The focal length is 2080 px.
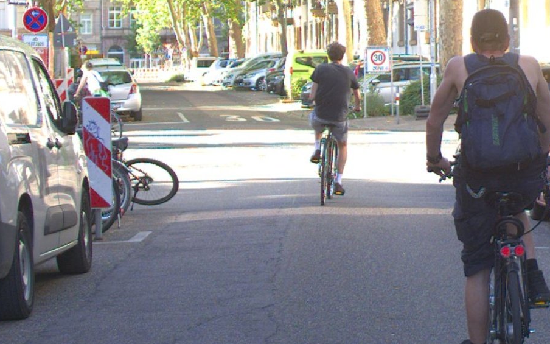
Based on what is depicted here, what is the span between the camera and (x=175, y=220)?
853 inches

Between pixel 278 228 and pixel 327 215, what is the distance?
1831mm

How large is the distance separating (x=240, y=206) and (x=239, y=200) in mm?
1051

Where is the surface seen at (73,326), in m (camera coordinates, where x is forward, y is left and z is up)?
(12.66, 1.21, -0.92)

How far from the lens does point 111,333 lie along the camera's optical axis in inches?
476

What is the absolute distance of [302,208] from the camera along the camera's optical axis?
22.6m

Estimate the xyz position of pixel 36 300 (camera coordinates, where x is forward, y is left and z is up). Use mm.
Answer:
(12889, 1458, -780)

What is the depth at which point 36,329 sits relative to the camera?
12.7 meters

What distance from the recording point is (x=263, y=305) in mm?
13255

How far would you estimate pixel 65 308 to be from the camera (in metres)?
13.7

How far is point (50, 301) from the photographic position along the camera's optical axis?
14.0m

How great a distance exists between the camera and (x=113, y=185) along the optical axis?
18.8 meters

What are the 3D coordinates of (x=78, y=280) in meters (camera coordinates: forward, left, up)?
(15.61, 1.46, -0.80)

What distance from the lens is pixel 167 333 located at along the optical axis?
39.3 ft
